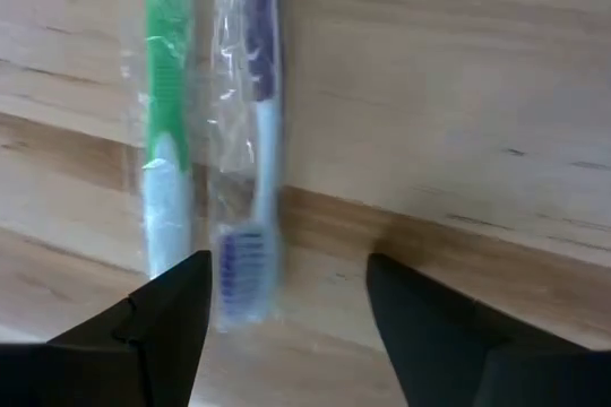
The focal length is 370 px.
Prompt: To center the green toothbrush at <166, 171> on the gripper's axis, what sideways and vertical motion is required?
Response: It's 4.1 cm left and 2.7 cm up.

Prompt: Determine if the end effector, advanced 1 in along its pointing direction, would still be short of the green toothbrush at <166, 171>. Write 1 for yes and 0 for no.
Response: 0

